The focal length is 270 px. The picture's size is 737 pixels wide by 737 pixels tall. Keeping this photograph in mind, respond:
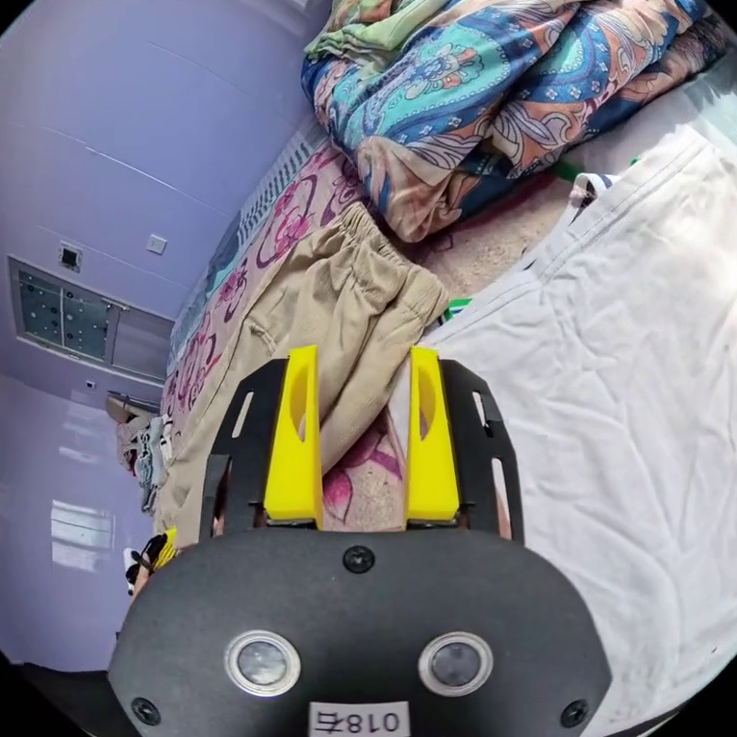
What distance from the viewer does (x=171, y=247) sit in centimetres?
122.3

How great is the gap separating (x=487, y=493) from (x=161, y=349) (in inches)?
98.12

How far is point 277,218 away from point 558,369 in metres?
0.735

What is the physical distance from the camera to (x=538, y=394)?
142 millimetres

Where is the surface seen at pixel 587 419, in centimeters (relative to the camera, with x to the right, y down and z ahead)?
(12.1, 3.0, 12.1)

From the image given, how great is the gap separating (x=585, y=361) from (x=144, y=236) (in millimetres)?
1846

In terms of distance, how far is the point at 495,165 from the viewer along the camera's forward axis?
0.175m

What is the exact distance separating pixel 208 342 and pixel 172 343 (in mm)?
972

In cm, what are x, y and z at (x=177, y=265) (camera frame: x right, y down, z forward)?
(-115.8, -60.8, 132.4)

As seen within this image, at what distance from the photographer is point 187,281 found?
143.7 cm

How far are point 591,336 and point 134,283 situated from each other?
81.79 inches

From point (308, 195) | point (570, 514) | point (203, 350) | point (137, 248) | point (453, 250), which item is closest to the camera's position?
point (570, 514)

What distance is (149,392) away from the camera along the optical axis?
212.0 cm

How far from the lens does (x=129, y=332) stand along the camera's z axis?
1.599 m

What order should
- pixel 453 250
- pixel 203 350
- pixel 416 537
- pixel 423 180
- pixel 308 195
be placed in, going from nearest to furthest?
pixel 416 537 → pixel 423 180 → pixel 453 250 → pixel 308 195 → pixel 203 350

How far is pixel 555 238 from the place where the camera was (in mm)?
146

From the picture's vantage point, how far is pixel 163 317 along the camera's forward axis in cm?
160.6

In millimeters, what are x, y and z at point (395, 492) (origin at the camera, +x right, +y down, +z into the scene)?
(23, 105, 218)

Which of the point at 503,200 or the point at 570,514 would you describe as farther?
the point at 503,200

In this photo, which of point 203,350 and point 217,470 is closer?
point 217,470

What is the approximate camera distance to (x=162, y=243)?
1.181 meters

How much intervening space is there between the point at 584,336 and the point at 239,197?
154.5 cm
